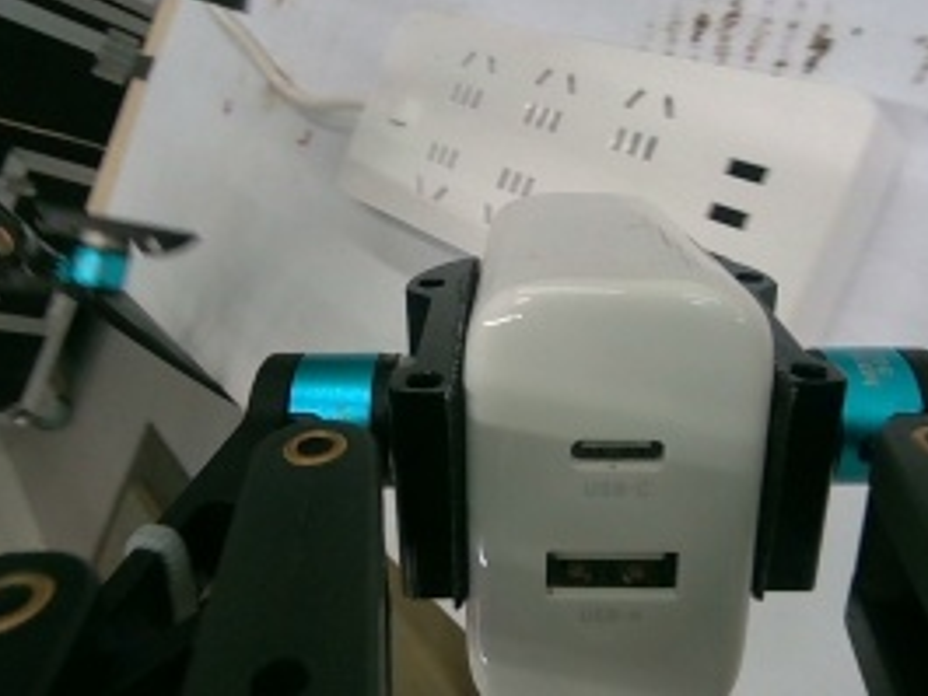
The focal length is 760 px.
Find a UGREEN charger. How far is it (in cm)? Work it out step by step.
Location: (621, 334)
Edge pixels: (467, 445), (761, 445)
Apparent span = 761 - 467 = 294 px
True span: about 3.0 cm
Depth = focal length * true span / apparent span = 760 * 3.0 / 294 = 7.8 cm
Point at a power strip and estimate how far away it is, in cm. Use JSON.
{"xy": [513, 110], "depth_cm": 28.3}
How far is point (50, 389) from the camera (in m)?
2.078
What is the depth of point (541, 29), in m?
0.322
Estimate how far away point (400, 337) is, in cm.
33.8
